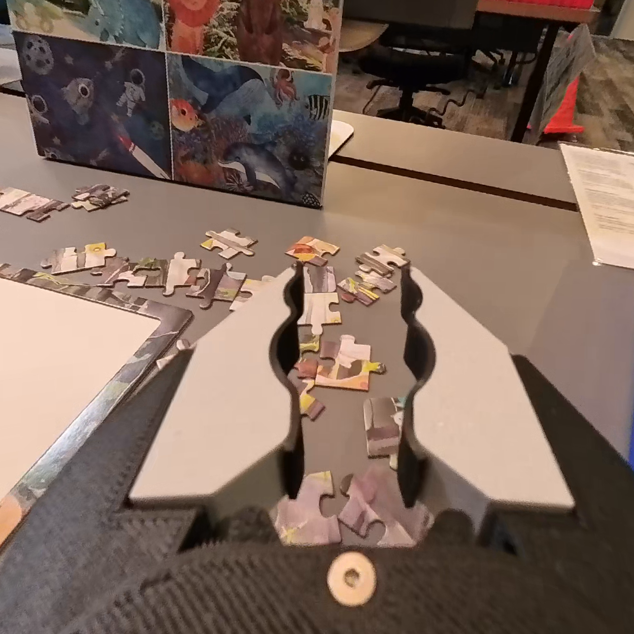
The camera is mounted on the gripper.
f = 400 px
<question>Work out how far the printed sheet seen at 624,200 is from the camera's viewpoint.
(1) 84.5 cm
(2) 39.8 cm
(3) 179.4 cm</question>
<answer>(2) 39.8 cm</answer>
<question>Does the camera see the spot at 388,47 from a shorter distance than the spot at 492,391?
(1) No
(2) Yes</question>
<answer>(1) No</answer>
<question>how far away is the spot at 207,85 from the camera in this shot
(1) 4.0 cm
(2) 8.3 cm
(3) 35.5 cm
(4) 17.1 cm</question>
<answer>(3) 35.5 cm</answer>
